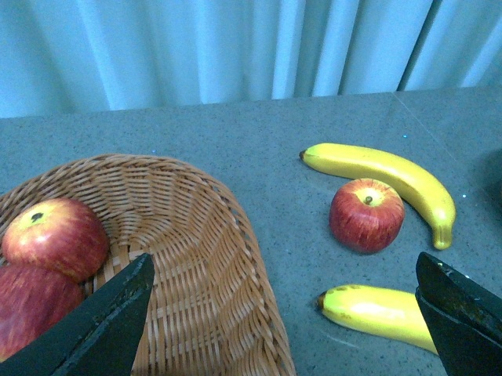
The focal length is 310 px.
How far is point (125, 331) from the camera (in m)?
0.081
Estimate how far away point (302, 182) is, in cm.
38.7
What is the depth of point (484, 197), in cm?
38.3
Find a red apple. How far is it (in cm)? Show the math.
Pixel: (366, 211)
Endpoints: (333, 199), (399, 231)
Apparent size = sqrt((399 - 333)^2 + (231 - 199)^2) = 73 px
Actual size: about 6.5 cm
Depth = focal length * actual size / apparent size = 310 * 6.5 / 73 = 27.6 cm
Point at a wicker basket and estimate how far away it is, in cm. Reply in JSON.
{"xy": [213, 323], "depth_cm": 25.4}
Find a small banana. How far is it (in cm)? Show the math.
Pixel: (377, 311)
Endpoints: (374, 335), (388, 289)
Apparent size = sqrt((388 - 374)^2 + (335 - 289)^2) = 48 px
Actual size: about 3.8 cm
Depth = focal length * actual size / apparent size = 310 * 3.8 / 48 = 24.5 cm
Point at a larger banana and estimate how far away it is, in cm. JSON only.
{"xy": [346, 160], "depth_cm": 37.5}
